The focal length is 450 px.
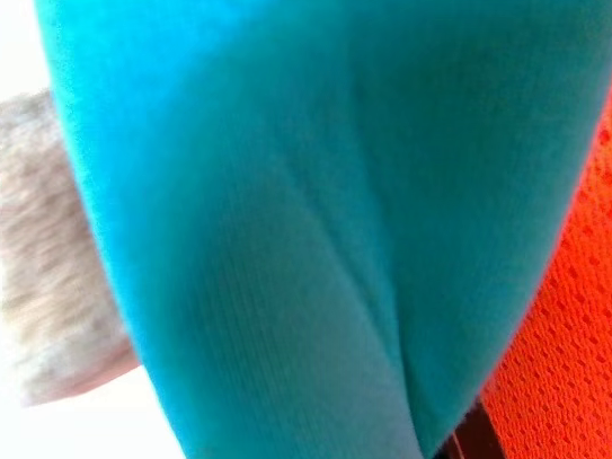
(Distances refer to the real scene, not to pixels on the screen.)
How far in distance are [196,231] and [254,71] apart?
18 millimetres

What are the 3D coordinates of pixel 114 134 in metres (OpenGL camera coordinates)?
(-0.020, 0.010, -0.046)

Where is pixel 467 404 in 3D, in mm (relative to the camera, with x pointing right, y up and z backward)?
(24, -26, -65)

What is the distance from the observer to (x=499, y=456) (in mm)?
62

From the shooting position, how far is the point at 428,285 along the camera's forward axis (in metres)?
0.065

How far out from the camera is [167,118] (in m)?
0.046

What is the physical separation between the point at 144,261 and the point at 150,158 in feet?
0.036

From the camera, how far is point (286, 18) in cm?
4.8

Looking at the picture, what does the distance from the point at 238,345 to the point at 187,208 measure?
0.016m

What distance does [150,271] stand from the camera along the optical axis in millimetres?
48

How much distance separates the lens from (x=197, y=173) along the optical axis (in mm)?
47

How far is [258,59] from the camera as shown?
4.7cm

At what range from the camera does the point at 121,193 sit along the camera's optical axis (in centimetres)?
4.7

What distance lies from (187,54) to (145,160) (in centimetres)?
1.2

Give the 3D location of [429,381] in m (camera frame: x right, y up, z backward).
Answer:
(0.018, -0.023, -0.066)

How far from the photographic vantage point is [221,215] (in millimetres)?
47
